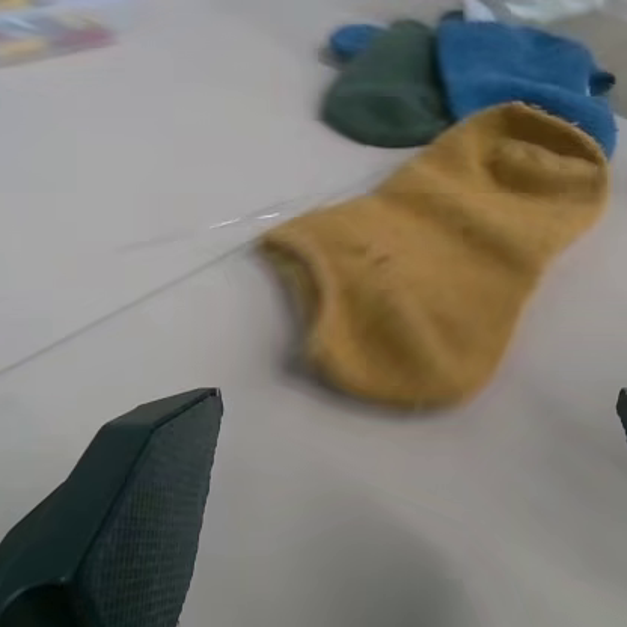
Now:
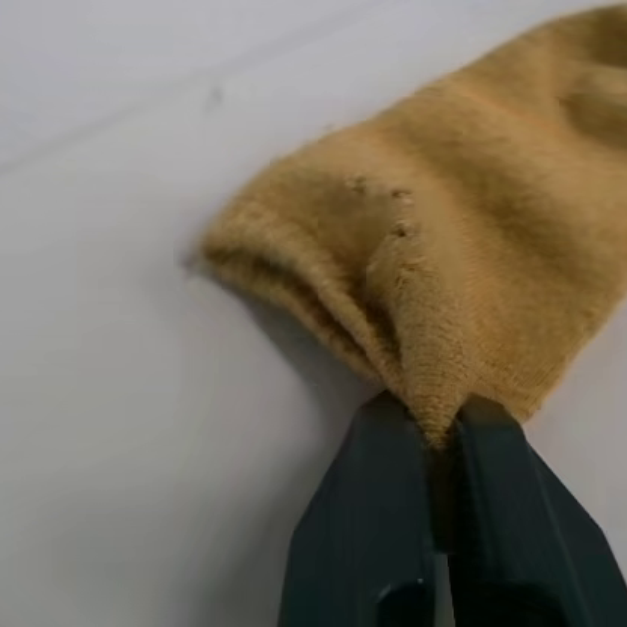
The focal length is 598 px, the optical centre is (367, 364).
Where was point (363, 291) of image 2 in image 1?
moved
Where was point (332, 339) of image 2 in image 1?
moved
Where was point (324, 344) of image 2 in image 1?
moved
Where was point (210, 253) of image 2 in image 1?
moved
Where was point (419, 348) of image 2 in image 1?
moved
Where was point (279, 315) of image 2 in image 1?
moved
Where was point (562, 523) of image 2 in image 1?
on the gripper
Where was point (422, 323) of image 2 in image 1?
moved
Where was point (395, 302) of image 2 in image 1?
moved
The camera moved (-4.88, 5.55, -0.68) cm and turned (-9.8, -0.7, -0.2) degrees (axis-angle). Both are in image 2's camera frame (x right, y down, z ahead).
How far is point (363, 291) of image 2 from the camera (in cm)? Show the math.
Same point in image 1: it moved, so can't triangulate
Depth ≈ 10.1 cm
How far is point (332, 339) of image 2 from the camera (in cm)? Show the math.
Same point in image 1: it moved, so can't triangulate
Depth ≈ 9.9 cm
